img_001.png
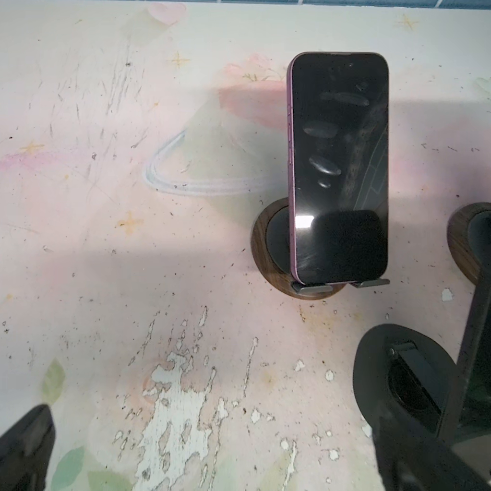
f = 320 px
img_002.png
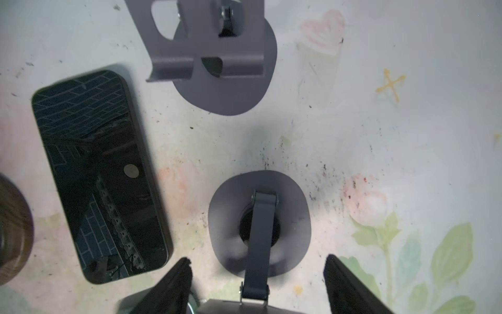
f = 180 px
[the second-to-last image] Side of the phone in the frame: right.
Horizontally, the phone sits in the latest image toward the left.
